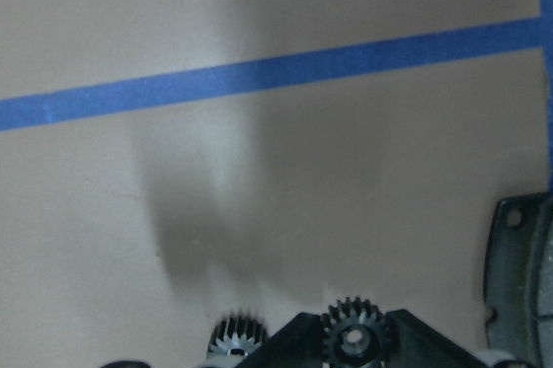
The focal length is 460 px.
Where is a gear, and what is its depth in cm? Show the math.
Location: (355, 326)
Edges: (324, 339), (388, 335)
Span in the image = sqrt((388 - 324)^2 + (339 - 335)^2) = 64 px
Actual span: about 1.8 cm
Distance = focal length * actual span / span in the image = 460 * 1.8 / 64 = 12.9 cm
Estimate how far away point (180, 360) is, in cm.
17.3
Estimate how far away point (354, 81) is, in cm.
15.4
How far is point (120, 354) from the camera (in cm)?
17.1
